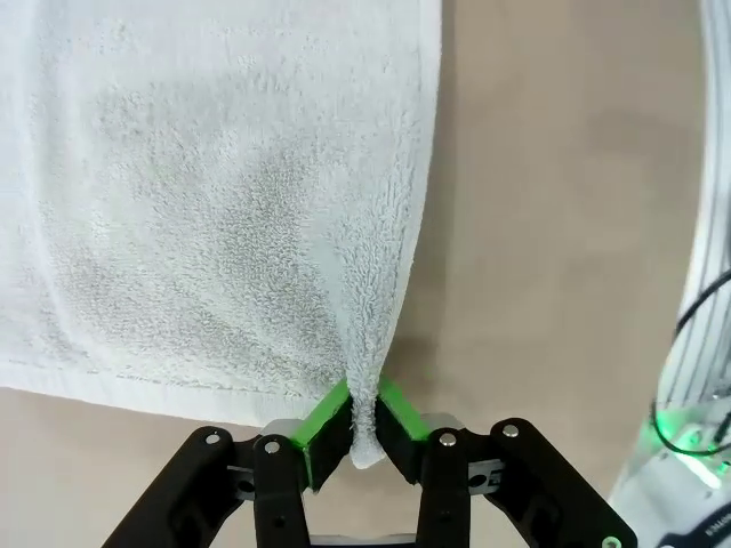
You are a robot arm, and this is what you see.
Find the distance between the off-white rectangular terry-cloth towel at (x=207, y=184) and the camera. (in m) About 0.135 m from the camera.
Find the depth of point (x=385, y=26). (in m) Close to 0.121 m.
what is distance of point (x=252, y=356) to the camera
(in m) The depth is 0.156 m.
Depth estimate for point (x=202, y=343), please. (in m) The camera is 0.155 m from point (x=202, y=343).
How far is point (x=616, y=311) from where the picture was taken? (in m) I'd estimate 0.164 m.
